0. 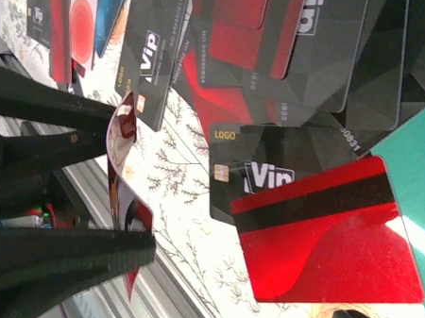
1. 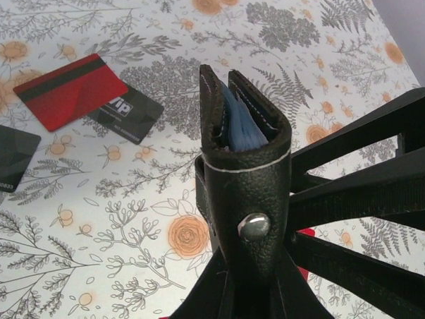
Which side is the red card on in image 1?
left

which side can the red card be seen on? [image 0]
right

